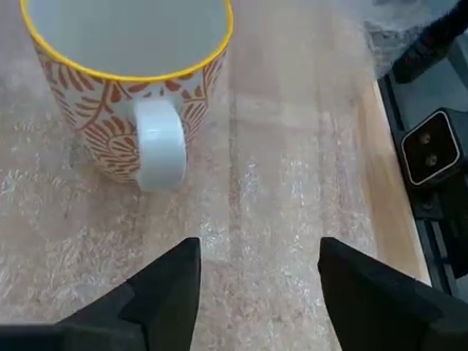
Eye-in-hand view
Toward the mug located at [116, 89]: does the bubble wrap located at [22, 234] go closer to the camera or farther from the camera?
Closer.
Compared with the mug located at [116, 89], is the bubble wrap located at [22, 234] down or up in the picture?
Down.
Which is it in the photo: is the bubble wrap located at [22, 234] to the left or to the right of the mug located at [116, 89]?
Left.
